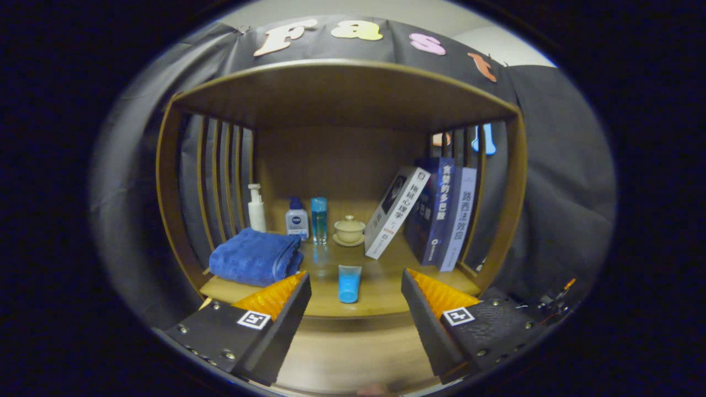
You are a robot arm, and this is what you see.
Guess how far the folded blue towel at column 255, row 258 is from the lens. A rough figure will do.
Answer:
27 cm
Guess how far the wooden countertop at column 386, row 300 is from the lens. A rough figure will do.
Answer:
26 cm
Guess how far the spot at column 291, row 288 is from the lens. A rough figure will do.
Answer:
12 cm
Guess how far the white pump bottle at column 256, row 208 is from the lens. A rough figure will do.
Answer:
41 cm
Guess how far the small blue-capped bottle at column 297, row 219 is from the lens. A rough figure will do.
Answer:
46 cm
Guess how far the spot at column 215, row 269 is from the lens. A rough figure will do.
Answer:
24 cm
